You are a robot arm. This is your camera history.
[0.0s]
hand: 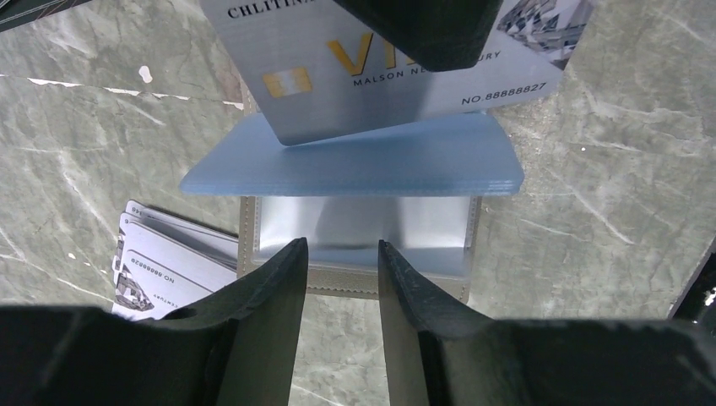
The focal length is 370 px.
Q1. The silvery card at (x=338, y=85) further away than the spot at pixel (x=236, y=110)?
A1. no

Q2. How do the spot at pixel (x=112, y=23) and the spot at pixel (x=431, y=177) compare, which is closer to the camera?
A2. the spot at pixel (x=431, y=177)

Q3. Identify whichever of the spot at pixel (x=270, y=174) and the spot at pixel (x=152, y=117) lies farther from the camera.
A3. the spot at pixel (x=152, y=117)

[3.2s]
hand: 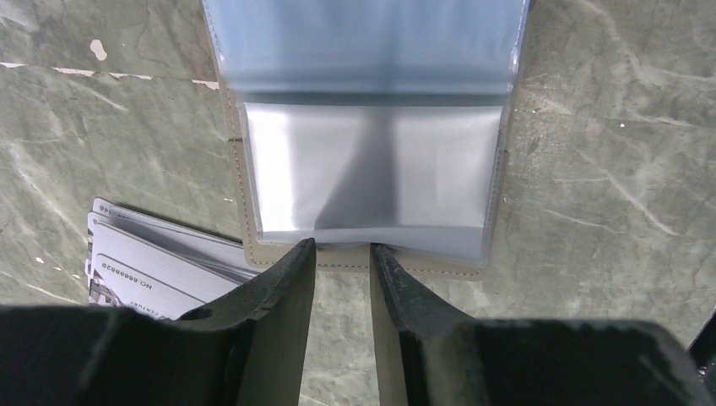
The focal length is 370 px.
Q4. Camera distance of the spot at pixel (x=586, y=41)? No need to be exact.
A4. 11 cm

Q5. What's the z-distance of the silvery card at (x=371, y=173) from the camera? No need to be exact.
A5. 14 cm

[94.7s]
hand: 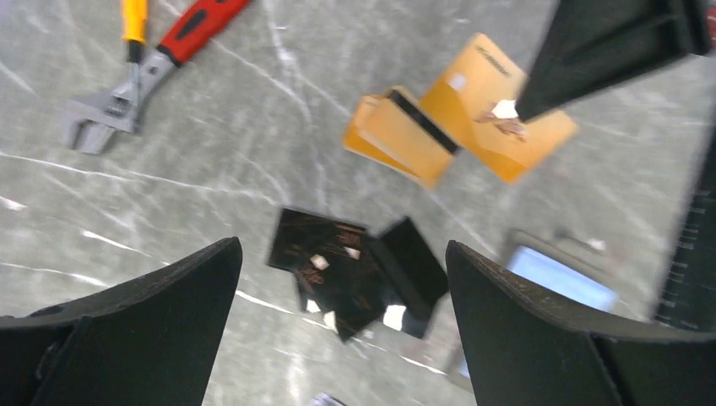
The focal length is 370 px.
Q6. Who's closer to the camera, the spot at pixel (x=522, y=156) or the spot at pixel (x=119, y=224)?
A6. the spot at pixel (x=522, y=156)

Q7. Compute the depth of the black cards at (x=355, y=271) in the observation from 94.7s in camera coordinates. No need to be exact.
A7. 34 cm

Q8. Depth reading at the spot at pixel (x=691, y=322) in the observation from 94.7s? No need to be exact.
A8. 36 cm

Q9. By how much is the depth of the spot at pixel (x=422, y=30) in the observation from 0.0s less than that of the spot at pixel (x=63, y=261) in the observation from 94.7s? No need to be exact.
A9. 27 cm

